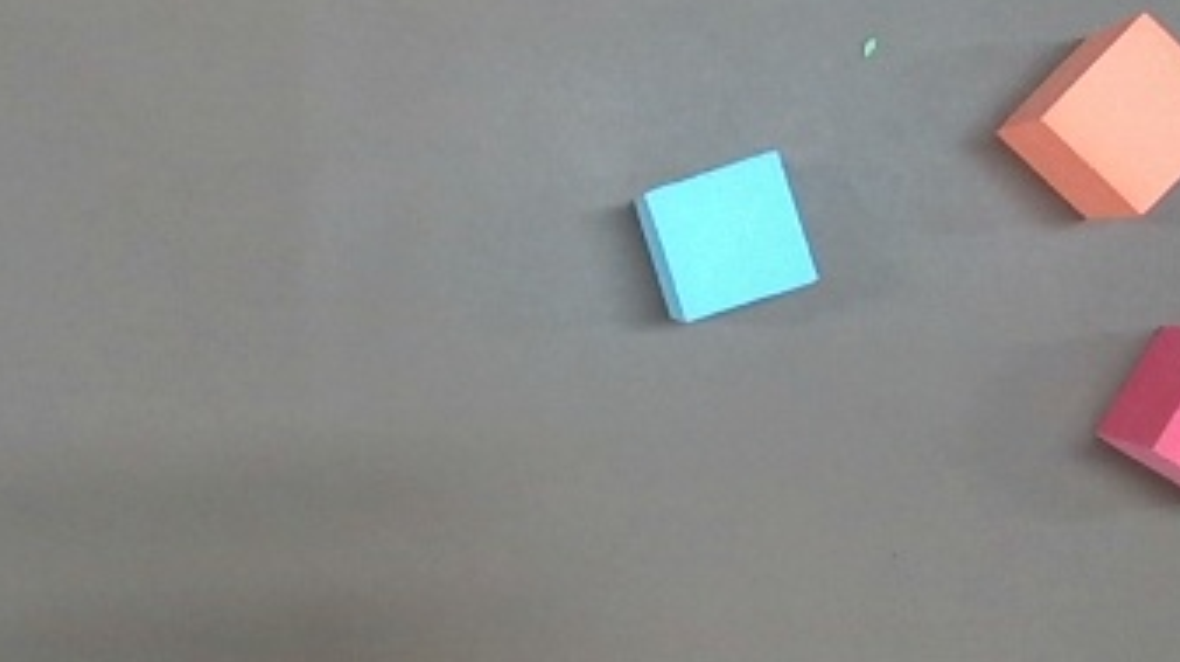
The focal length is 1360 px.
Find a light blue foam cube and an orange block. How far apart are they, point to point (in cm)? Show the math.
Light blue foam cube: at (726, 236), depth ≈ 57.0 cm
Orange block: at (1129, 113), depth ≈ 56.5 cm
Offset in the image plane ≈ 17.6 cm
Depth offset = 57.0 - 56.5 = 0.5 cm
Distance = sqrt(offset in the image plane^2 + depth offset^2) = sqrt(17.6^2 + 0.5^2) = 17.6 cm
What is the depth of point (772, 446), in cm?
63.5
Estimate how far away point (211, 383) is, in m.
0.643
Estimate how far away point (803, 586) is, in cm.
63.7
